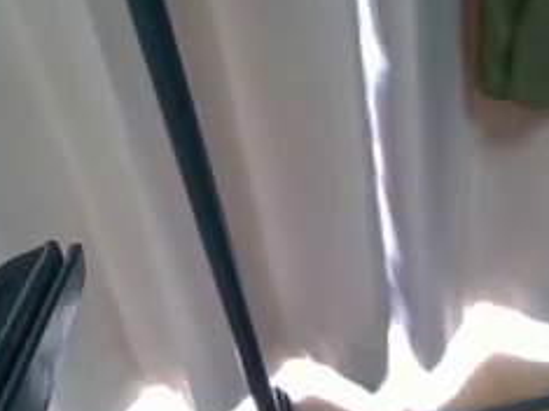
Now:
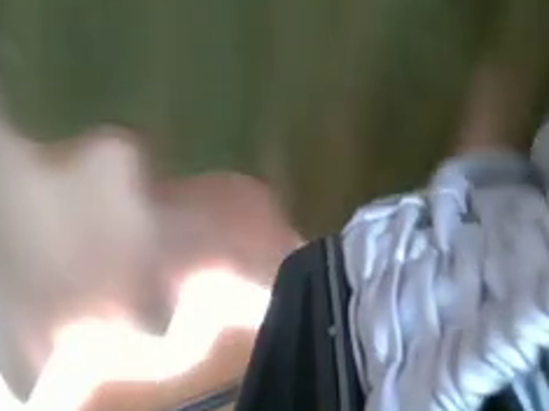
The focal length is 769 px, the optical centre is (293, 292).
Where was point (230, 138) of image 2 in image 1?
out of view
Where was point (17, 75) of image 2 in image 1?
[526, 54]
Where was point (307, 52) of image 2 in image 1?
out of view
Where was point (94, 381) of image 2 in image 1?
[487, 357]
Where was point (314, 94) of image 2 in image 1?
out of view
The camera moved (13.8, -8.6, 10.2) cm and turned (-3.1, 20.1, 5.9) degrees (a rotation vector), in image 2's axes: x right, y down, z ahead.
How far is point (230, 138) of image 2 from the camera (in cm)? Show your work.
Same point in image 1: out of view, so can't triangulate
Depth by eye ≈ 55.0 cm
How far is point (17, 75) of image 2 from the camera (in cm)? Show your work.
Same point in image 1: (526, 54)
Lens distortion: small
Without the rotation = (526, 54) rotated by (3.1, -20.1, -5.9) degrees = (224, 8)
Parallax in x = 224 − 17 = 207 px
Pixels from centre = 224 − 293 = -69 px
Depth = (focal length × move right − pixels from centre × move ahead) ÷ parallax = (769 × 13.8 − (-69) × 10.2) ÷ 207 = (10612.2 − (-703.8)) ÷ 207 = 11316 ÷ 207 = 54.7 cm
